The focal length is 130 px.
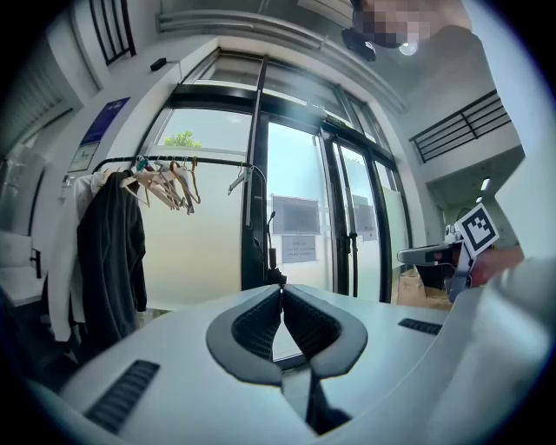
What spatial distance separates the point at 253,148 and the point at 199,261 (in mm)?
898

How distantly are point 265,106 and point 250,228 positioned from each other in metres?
1.276

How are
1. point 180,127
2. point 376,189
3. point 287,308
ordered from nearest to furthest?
1. point 287,308
2. point 180,127
3. point 376,189

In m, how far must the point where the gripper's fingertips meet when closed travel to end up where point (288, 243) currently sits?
0.872

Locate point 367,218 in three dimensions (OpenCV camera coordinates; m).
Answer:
(1.019, -0.038, 1.342)

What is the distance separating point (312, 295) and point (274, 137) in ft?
4.427

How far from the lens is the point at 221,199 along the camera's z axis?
869 mm

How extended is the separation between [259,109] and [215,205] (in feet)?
3.448

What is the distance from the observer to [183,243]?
2.397ft

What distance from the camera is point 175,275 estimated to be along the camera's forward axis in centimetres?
67.3

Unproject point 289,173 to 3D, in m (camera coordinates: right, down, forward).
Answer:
(0.091, -0.422, 1.097)

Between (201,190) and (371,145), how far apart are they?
235.4cm

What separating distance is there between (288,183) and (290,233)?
1.364ft

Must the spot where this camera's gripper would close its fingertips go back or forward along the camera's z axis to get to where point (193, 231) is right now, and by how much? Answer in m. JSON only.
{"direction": "forward", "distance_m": 0.656}

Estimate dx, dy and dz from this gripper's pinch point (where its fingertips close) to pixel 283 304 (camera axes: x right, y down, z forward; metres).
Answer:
(-0.004, 0.015, -0.012)

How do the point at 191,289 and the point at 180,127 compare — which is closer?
the point at 191,289

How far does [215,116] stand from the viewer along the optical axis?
1008mm

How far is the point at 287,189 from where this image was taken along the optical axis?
41.58 inches

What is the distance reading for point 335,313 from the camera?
62 mm

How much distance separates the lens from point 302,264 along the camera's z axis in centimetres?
97.7

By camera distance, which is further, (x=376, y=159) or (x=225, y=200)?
(x=376, y=159)

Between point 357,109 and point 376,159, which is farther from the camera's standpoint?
point 357,109

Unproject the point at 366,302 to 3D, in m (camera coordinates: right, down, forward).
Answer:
(0.056, 0.052, 0.067)

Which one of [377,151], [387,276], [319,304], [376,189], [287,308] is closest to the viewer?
[319,304]

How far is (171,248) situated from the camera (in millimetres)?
697

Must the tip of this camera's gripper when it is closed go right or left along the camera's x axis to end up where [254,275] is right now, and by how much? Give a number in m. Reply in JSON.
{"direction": "left", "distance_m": 0.161}

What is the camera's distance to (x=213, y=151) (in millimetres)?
927
